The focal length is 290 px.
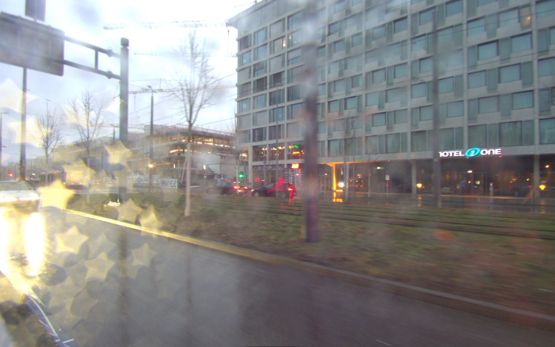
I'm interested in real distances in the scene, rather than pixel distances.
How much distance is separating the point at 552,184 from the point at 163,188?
64059 millimetres

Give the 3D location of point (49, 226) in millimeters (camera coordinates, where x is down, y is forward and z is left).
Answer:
(1675, 9242, 7157)

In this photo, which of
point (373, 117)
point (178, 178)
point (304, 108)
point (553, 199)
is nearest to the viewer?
point (304, 108)

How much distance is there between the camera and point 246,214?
11.1 metres

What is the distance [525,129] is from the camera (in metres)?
28.0

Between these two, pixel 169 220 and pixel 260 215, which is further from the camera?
pixel 260 215

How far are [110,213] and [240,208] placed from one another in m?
5.29

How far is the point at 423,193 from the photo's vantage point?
35.5 meters

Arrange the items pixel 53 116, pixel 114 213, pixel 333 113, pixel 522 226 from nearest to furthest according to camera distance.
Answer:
pixel 522 226
pixel 114 213
pixel 53 116
pixel 333 113

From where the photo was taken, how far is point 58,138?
23.0 meters

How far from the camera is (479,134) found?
31758mm

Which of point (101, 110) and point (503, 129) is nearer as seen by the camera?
point (101, 110)

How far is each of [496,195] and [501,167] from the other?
2936 mm

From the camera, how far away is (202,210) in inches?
514

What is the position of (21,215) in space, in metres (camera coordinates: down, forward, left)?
(2.08, 14.34, 12.50)

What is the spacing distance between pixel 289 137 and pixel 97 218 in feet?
135

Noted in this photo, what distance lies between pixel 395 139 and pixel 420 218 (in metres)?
22.3

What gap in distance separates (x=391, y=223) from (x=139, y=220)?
799 centimetres

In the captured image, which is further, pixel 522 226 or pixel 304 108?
pixel 522 226

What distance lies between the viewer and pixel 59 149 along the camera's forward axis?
76.6ft

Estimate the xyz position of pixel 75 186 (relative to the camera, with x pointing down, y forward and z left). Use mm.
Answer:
(2174, 45257, 31105)

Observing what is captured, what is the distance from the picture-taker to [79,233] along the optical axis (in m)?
7.85

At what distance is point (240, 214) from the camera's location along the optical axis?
11.4m
